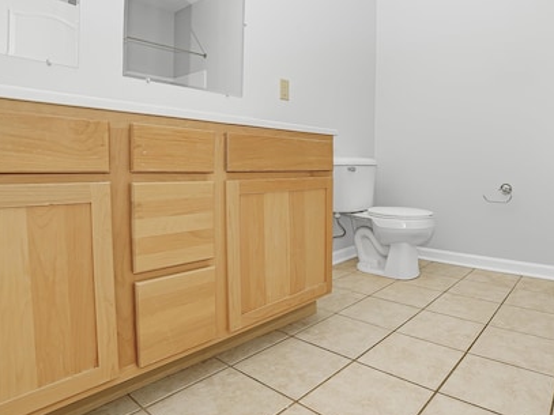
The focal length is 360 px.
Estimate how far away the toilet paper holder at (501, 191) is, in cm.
217.8
